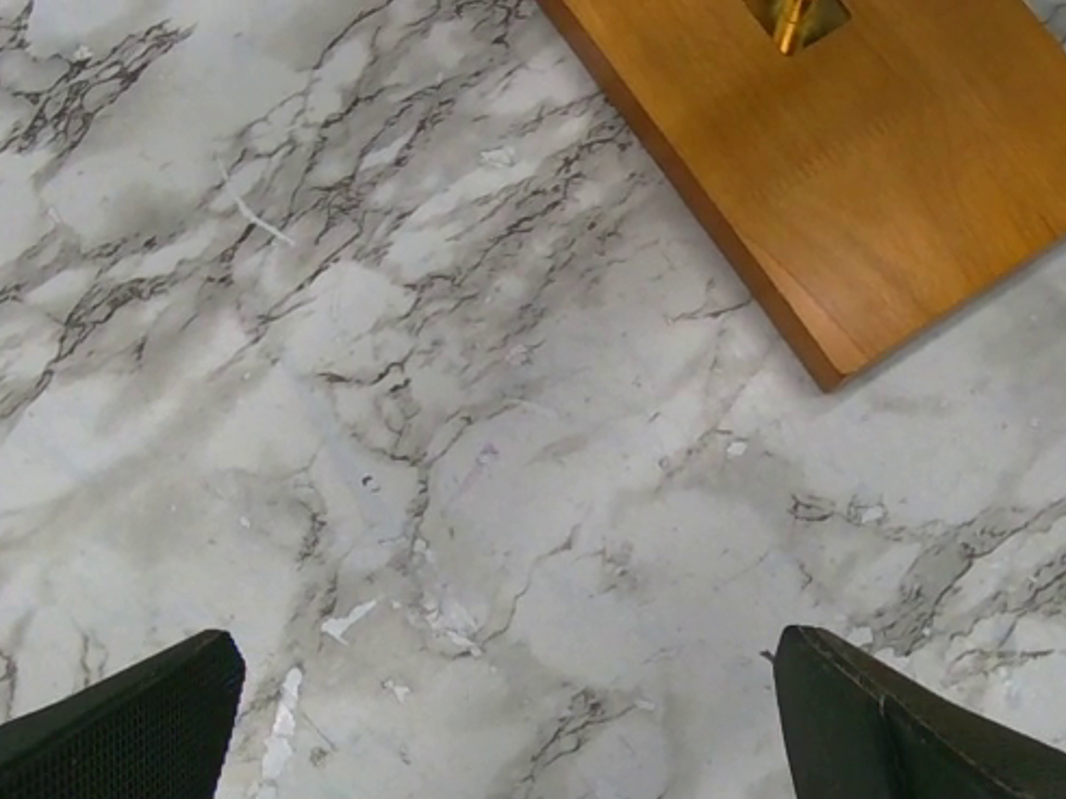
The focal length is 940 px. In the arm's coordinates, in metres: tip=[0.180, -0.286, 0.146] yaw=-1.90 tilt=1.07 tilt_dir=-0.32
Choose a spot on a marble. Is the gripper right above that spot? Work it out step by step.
Marble: pixel (181, 313)
Going straight down, the gripper lands at: (530, 683)
Gap right in the image ≈ -0.113 m
Gap up in the image ≈ 0.118 m
Image right, in the arm's axes = (cos(yaw), sin(yaw)) = (cos(-1.90), sin(-1.90)) = (-0.323, -0.946)
Image up, in the arm's axes = (-sin(yaw), cos(yaw)) = (0.946, -0.323)
Move = gap right × image right + gap up × image up = -0.113 × (-0.323, -0.946) + 0.118 × (0.946, -0.323) = (0.148, 0.069) m
Goal = tip + move = (0.180, -0.286) + (0.148, 0.069) = (0.328, -0.217) m
Length of the move = √(0.148² + 0.069²) = 0.163 m
Lined up (within 0.02 m)? 0.163 ≥ 0.02, so no
